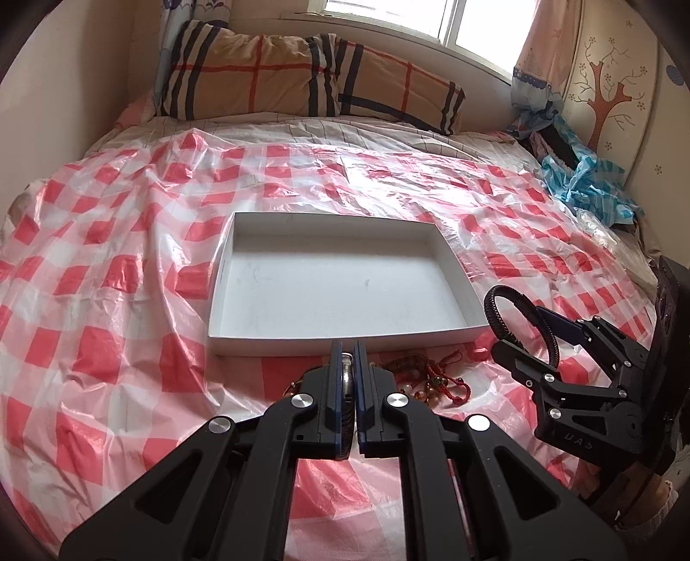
the spot at pixel (435, 251) depth value - 38.0 cm
the spot at pixel (331, 175) camera distance - 51.9 cm
depth at the spot at pixel (328, 422) - 7.0 cm
camera-to-spot at pixel (519, 242) distance - 44.4 cm
